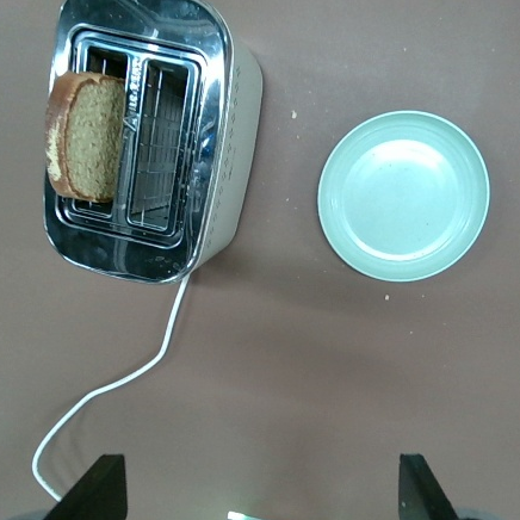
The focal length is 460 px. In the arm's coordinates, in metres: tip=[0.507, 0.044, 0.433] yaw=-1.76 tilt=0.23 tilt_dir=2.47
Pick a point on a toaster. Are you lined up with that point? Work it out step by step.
Toaster: pixel (192, 80)
Going straight down, the gripper lands at: (322, 238)
Error right in the image ≈ -0.096 m
Error up in the image ≈ 0.165 m
Image right, in the arm's axes = (cos(yaw), sin(yaw)) = (cos(-1.76), sin(-1.76)) = (-0.188, -0.982)
Image up, in the arm's axes = (-sin(yaw), cos(yaw)) = (0.982, -0.188)
Move = error right × image right + error up × image up = -0.096 × (-0.188, -0.982) + 0.165 × (0.982, -0.188) = (0.180, 0.063) m
Goal = tip + move = (0.507, 0.044) + (0.180, 0.063) = (0.687, 0.107) m
Distance to move = √(0.180² + 0.063²) = 0.191 m
Lined up (within 0.02 m)? 0.191 ≥ 0.02, so no
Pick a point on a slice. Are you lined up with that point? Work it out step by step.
Slice: pixel (87, 101)
Going straight down, the gripper lands at: (322, 238)
Error right in the image ≈ -0.176 m
Error up in the image ≈ 0.150 m
Image right, in the arm's axes = (cos(yaw), sin(yaw)) = (cos(-1.76), sin(-1.76)) = (-0.188, -0.982)
Image up, in the arm's axes = (-sin(yaw), cos(yaw)) = (0.982, -0.188)
Move = error right × image right + error up × image up = -0.176 × (-0.188, -0.982) + 0.150 × (0.982, -0.188) = (0.180, 0.145) m
Goal = tip + move = (0.507, 0.044) + (0.180, 0.145) = (0.687, 0.189) m
Distance to move = √(0.180² + 0.145²) = 0.231 m
Lined up (within 0.02 m)? 0.231 ≥ 0.02, so no
